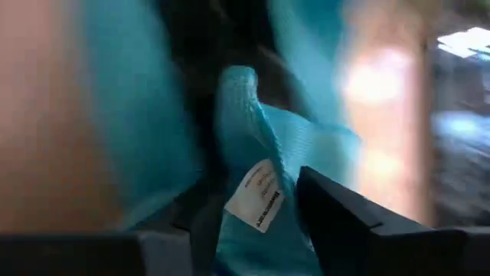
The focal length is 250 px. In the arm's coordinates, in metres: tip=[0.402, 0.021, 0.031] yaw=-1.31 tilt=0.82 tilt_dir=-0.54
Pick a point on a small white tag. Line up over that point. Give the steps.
Small white tag: pixel (254, 203)
Going straight down, the gripper lands at: (268, 179)
Error right in the picture ≈ -0.012 m
Error up in the picture ≈ -0.010 m
Picture right, in the arm's axes = (cos(yaw), sin(yaw)) = (cos(-1.31), sin(-1.31)) = (0.258, -0.966)
Picture up, in the arm's axes = (-sin(yaw), cos(yaw)) = (0.966, 0.258)
Move = error right × picture right + error up × picture up = -0.012 × (0.258, -0.966) + (-0.010) × (0.966, 0.258) = (-0.013, 0.009) m
Goal = tip + move = (0.402, 0.021) + (-0.013, 0.009) = (0.389, 0.030) m
Distance to move = √((-0.013)² + 0.009²) = 0.016 m
Lined up before moving (within 0.02 m)? 0.016 < 0.02, so yes
